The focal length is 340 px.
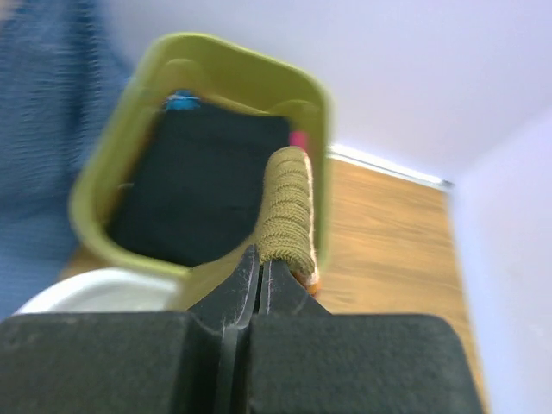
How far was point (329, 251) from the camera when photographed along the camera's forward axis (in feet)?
1.974

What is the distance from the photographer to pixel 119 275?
1.082 ft

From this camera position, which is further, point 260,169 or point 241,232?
point 260,169

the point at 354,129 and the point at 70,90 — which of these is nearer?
the point at 70,90

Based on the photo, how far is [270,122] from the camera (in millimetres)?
570

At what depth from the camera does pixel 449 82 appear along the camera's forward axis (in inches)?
23.11

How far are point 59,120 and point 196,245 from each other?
212 millimetres

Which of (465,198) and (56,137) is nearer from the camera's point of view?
(56,137)

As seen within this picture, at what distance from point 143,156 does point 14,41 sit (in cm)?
25.2

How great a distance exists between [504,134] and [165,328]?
814 millimetres

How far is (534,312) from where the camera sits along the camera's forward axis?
21.91 inches

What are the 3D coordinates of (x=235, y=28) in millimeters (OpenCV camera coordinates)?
(-68, -288, 535)

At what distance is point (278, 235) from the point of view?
0.419ft

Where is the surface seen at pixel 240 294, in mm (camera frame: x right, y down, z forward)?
(-10, 23, 91)

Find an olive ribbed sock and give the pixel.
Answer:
(285, 203)

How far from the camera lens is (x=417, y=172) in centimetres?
78.7

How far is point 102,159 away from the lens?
14.25 inches

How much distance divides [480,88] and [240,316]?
677 millimetres
